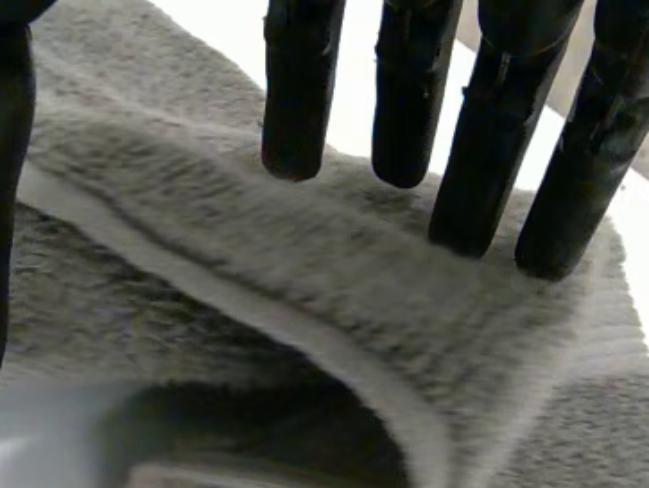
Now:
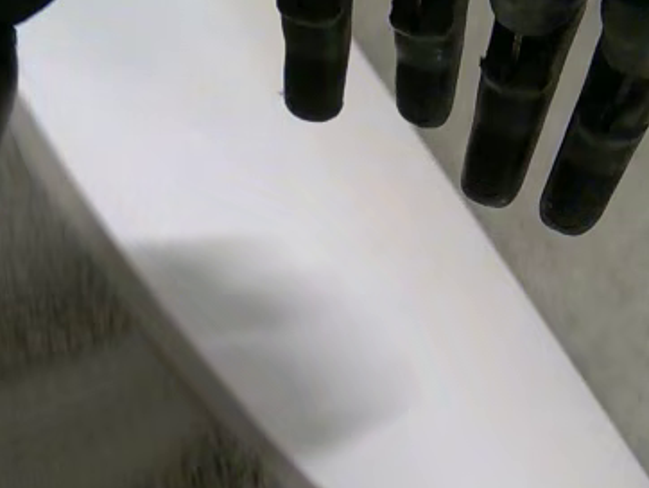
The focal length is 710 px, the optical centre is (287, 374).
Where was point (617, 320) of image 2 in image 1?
out of view
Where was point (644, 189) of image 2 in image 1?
out of view
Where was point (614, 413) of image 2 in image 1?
out of view
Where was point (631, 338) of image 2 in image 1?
out of view
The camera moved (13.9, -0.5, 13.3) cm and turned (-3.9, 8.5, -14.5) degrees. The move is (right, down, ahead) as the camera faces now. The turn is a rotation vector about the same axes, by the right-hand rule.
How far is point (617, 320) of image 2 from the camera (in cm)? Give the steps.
Match in image 1: out of view, so can't triangulate
Depth by eye ≈ 47.5 cm
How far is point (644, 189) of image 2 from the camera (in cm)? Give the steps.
Match in image 1: out of view, so can't triangulate
Depth by eye ≈ 45.1 cm
